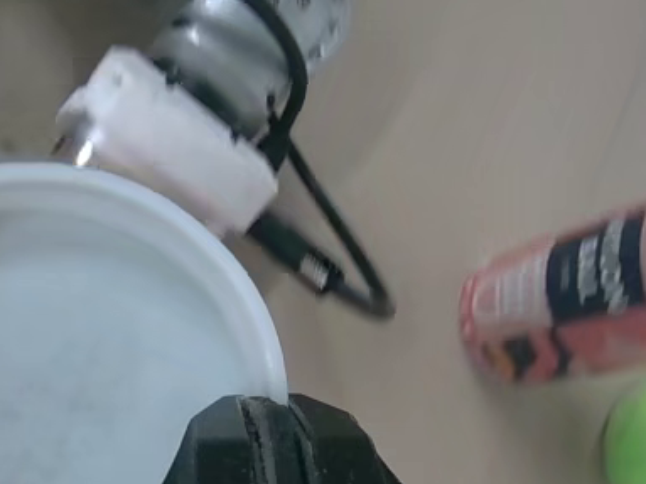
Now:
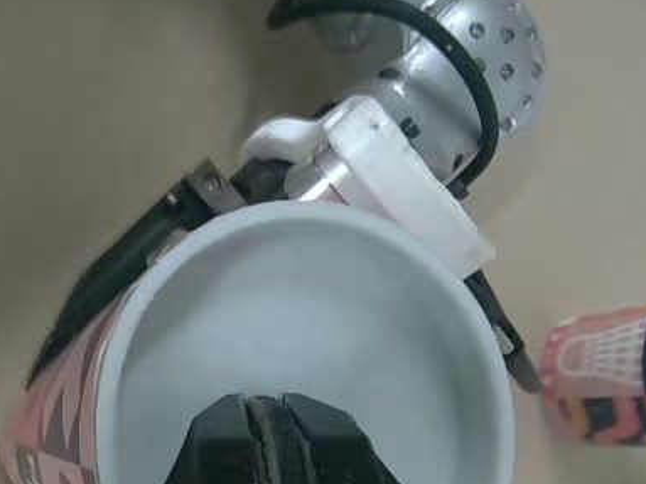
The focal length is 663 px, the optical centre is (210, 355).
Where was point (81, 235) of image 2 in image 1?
out of view
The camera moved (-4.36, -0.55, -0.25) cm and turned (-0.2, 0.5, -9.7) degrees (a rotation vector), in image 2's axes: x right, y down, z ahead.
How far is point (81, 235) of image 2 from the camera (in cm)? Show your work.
Match in image 1: out of view, so can't triangulate
Estimated depth ≈ 22.8 cm
